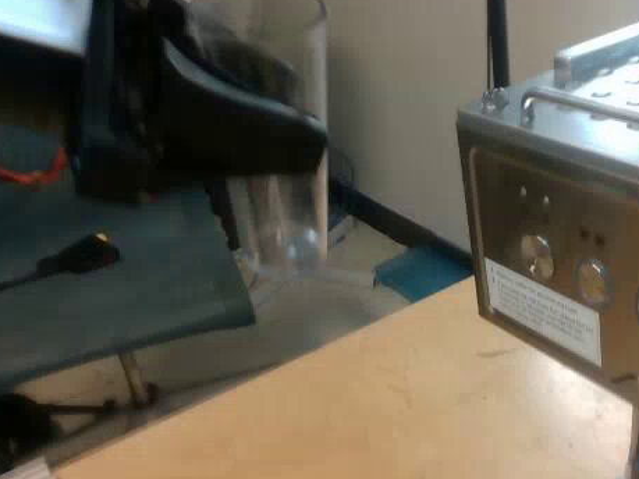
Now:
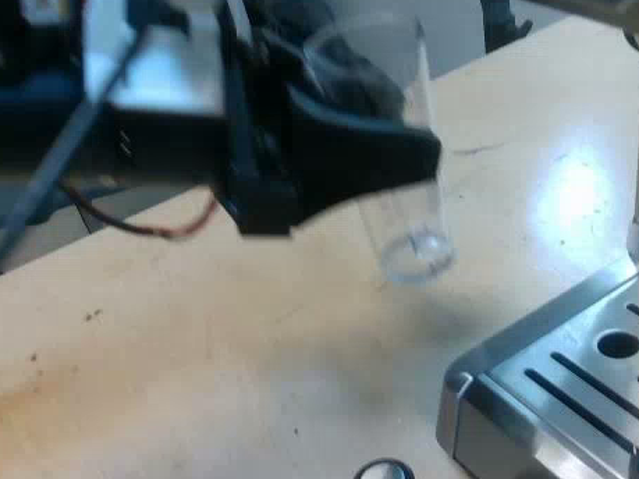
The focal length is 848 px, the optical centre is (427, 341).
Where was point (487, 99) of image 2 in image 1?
hidden
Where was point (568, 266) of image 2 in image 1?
[576, 469]
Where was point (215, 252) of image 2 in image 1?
[274, 439]
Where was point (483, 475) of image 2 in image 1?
out of view
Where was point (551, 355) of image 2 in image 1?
out of view
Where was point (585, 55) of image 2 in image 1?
hidden
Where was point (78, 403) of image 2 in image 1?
out of view
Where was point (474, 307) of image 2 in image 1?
out of view
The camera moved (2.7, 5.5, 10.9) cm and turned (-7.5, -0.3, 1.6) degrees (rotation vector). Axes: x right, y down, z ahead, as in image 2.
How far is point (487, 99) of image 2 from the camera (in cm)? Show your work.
Match in image 1: hidden, so can't triangulate
Depth by eye ≈ 71.1 cm
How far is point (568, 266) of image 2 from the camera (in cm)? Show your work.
Match in image 1: (576, 469)
Lens distortion: small
With the camera's turn undone = (576, 469) rotated by (7.5, 0.3, -1.6) degrees = (581, 353)
Parallax in y = 353 - 266 = 87 px
Pixels from centre = 353 - 341 = 12 px
Depth = (focal length × move down - pixels from centre × move ahead) / parallax = (848 × 5.5 - 12 × 10.9) / 87 = (4664 - 130.8) / 87 = 4533.2 / 87 = 52.1 cm
